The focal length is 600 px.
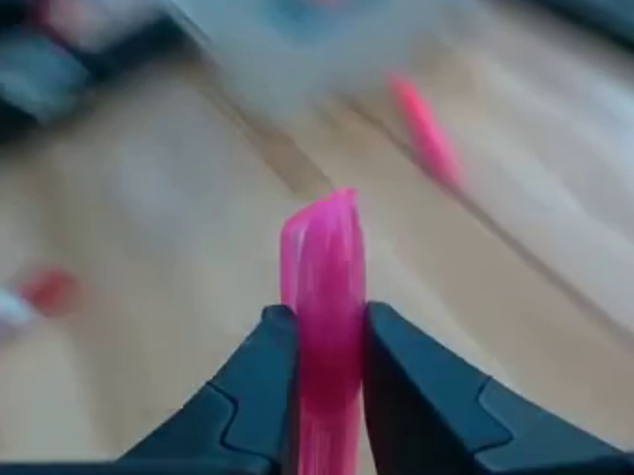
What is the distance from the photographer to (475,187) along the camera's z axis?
0.32m

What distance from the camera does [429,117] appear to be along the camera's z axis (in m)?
0.35

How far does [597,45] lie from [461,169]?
0.407 ft

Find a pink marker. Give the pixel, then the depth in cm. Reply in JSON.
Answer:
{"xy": [322, 283], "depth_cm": 10.3}

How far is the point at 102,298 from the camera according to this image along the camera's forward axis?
333mm

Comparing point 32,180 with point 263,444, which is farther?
point 32,180

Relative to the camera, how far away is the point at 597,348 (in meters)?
0.26

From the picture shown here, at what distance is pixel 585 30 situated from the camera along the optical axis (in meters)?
0.38

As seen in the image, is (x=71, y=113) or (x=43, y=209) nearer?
(x=43, y=209)

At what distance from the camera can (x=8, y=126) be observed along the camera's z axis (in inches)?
17.19

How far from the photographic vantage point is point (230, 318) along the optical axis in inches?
12.09

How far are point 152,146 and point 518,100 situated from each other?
23.5 centimetres

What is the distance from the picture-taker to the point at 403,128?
362mm

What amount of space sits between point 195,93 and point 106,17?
129 mm

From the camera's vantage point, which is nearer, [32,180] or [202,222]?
[202,222]

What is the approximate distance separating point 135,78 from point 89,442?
0.940 ft

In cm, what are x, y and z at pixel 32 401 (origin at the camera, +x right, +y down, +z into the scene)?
(-14.7, 8.5, 30.2)

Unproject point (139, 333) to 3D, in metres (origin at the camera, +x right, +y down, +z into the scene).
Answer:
(-0.094, 0.051, 0.313)
